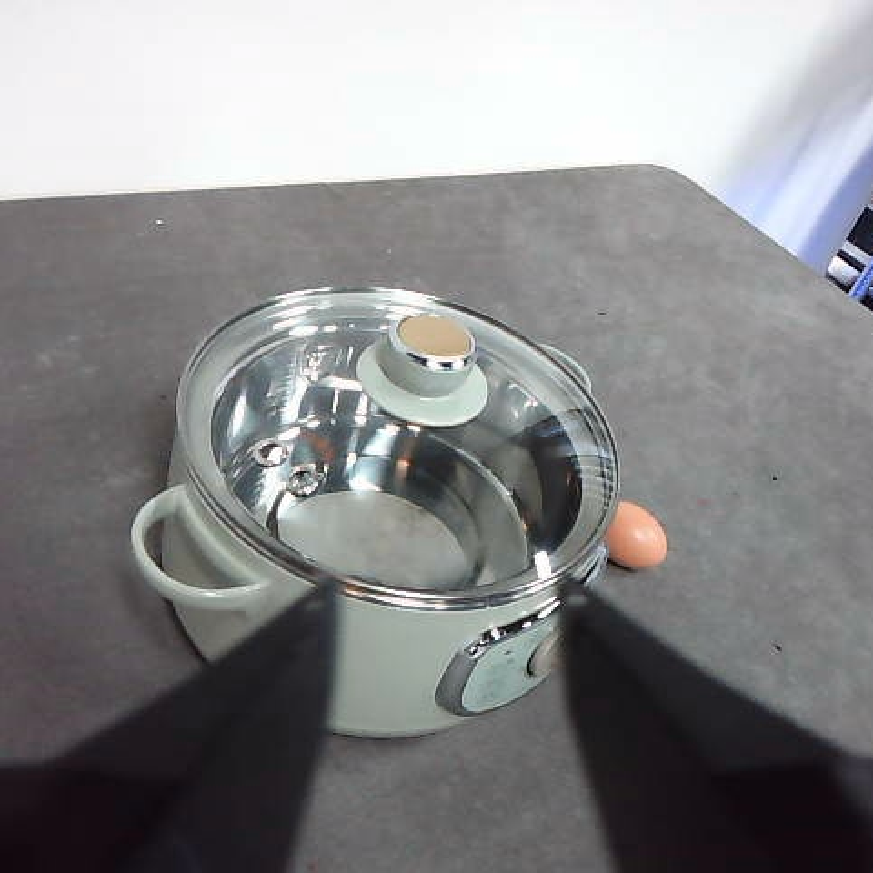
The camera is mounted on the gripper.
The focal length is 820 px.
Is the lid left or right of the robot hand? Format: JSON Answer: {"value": "left"}
